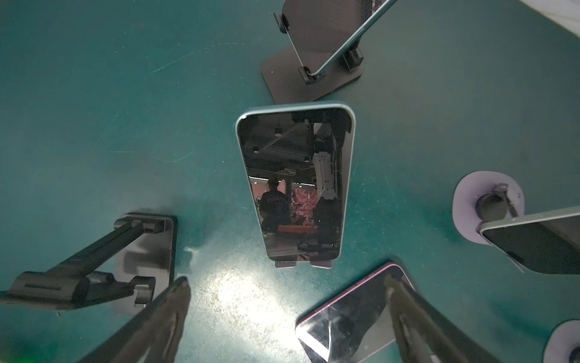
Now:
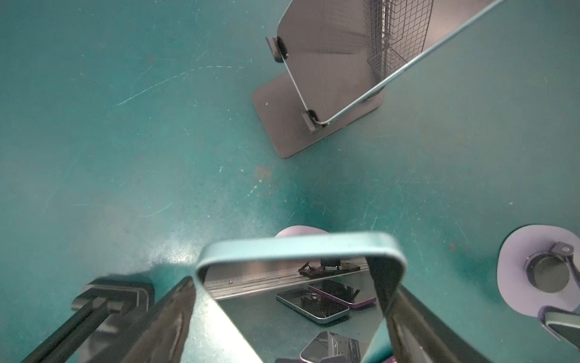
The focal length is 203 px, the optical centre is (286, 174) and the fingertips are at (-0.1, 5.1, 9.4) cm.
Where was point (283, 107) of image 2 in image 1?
[285, 74]
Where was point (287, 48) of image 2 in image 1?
[289, 23]
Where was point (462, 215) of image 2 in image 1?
[425, 162]
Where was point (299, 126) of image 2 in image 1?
[297, 89]
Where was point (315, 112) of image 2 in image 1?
[308, 68]
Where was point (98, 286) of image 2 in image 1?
[133, 215]
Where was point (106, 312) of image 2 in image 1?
[141, 230]
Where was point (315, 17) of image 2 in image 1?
out of view
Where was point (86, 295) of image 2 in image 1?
[124, 219]
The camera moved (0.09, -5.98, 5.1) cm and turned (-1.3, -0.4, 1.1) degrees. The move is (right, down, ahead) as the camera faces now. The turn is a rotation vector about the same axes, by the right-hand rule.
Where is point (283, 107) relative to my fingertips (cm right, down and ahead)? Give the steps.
In image 1: (285, 74)
Lens distortion: small, but non-square pixels can throw off triangulation
Depth ≈ 20.1 cm
Right of the camera ≈ -0.2 cm
Down from the camera ≈ -6.2 cm
Offset = (right, down, depth) - fingertips = (-0.2, -6.2, 20.1) - (-0.1, 5.1, 9.4) = (-0.1, -11.3, 10.7) cm
Between the fingers? no
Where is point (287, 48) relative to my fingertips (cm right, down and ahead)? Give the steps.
In image 1: (289, 23)
Lens distortion: small, but non-square pixels can throw off triangulation
Depth ≈ 14.0 cm
Right of the camera ≈ 0.1 cm
Down from the camera ≈ -8.1 cm
Offset = (right, down, depth) - fingertips = (0.1, -8.1, 14.0) - (-0.1, 5.1, 9.4) = (0.2, -13.2, 4.6) cm
Between the fingers? no
